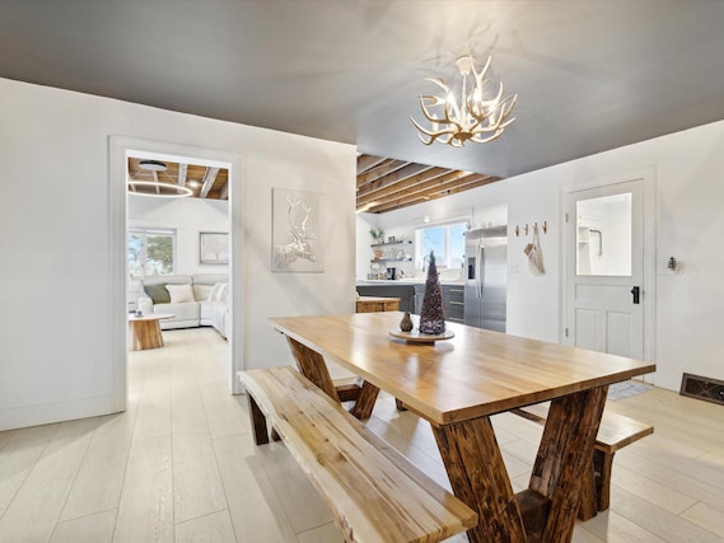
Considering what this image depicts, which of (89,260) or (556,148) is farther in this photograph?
(556,148)

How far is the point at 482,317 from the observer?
229 inches

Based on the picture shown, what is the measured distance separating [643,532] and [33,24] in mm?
3694

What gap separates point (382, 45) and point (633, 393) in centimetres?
347

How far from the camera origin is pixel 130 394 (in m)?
3.28

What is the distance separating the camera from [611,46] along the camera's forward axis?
6.64 feet

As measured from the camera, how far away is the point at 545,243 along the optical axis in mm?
4511

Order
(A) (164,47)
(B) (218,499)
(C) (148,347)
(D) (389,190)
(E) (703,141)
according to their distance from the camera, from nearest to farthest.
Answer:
(B) (218,499)
(A) (164,47)
(E) (703,141)
(C) (148,347)
(D) (389,190)

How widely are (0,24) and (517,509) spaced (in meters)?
3.20

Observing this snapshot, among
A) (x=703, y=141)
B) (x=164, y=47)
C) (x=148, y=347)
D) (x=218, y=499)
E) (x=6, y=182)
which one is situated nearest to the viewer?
(x=218, y=499)

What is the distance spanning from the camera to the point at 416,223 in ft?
26.7

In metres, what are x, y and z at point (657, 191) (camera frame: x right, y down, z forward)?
(2.77, -0.75, 3.42)

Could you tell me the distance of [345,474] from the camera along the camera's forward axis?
123cm

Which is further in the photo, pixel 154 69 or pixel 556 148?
pixel 556 148

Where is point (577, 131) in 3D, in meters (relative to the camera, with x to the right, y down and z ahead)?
(1.92, -1.25, 3.29)

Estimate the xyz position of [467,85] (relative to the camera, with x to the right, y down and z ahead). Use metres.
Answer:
(0.72, -1.26, 2.54)

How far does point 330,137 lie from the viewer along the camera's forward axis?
11.8 feet

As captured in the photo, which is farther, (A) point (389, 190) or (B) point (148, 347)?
(A) point (389, 190)

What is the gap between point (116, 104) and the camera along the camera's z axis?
2.89m

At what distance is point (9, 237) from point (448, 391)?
3069 mm

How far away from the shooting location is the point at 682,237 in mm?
3254

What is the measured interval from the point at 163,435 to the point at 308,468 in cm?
167

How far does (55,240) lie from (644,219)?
4.93m
